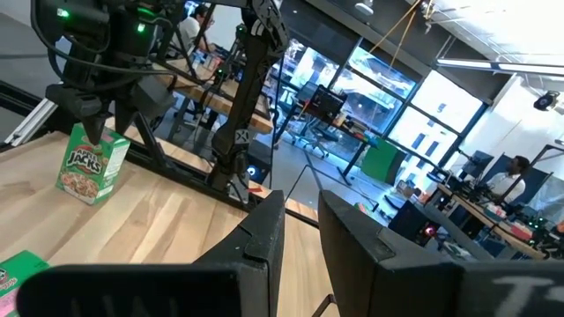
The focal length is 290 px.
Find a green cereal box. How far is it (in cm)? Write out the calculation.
Location: (92, 161)
Edge pixels: (78, 198), (104, 128)
Size in the image = √((104 − 78)² + (198 − 128)²) = 75 px
True size ≈ 12.7 cm
Distance from the camera = focal length × true size / size in the image = 290 × 12.7 / 75 = 49.1 cm
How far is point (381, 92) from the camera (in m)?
4.55
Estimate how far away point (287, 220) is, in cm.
68.3
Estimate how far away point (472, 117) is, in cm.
463.9
